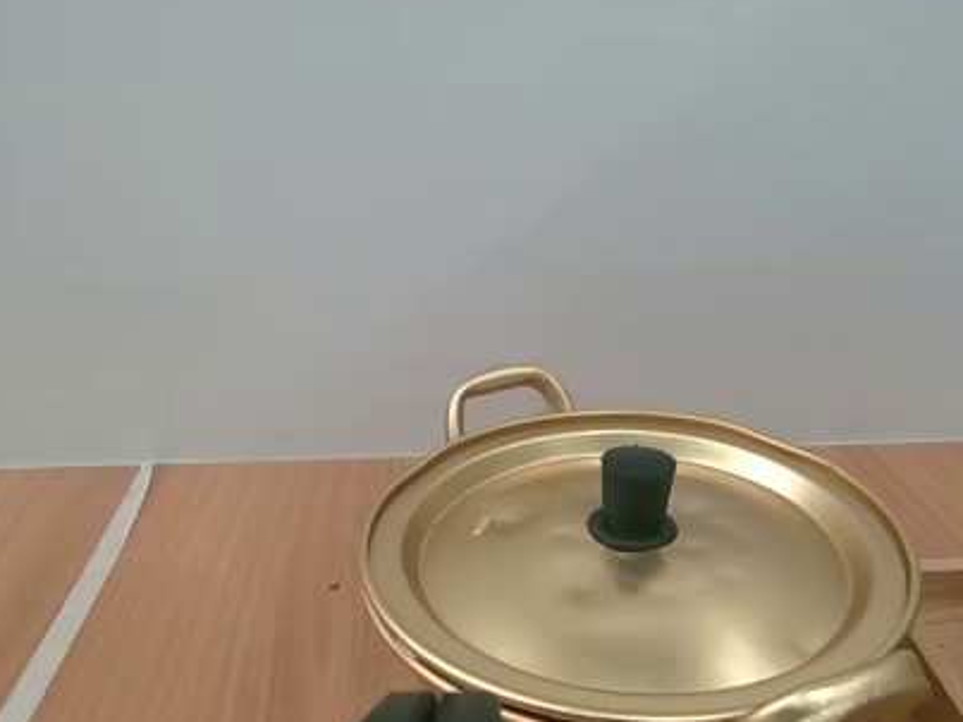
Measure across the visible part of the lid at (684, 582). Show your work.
Real size ≈ 16.5 cm
Endpoints: (383, 500), (897, 641)
Size in pixels = √((897 − 383)² + (641 − 500)²) = 533 px
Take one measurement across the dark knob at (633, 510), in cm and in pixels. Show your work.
Real size ≈ 3.2 cm
Endpoints: (633, 445), (633, 551)
Size in pixels = 551 − 445 = 106 px
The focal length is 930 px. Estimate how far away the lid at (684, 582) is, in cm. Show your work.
Depth = focal length × real size ÷ size in pixels = 930 × 16.5 ÷ 533 = 28.8 cm
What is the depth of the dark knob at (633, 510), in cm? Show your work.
Depth = focal length × real size ÷ size in pixels = 930 × 3.2 ÷ 106 = 28.1 cm
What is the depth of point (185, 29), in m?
0.383
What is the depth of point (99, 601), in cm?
38.3
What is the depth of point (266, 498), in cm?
45.8
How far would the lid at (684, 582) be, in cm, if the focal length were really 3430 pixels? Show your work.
Depth = focal length × real size ÷ size in pixels = 3430 × 16.5 ÷ 533 = 106.2 cm
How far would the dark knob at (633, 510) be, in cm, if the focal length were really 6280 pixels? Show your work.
Depth = focal length × real size ÷ size in pixels = 6280 × 3.2 ÷ 106 = 189.6 cm
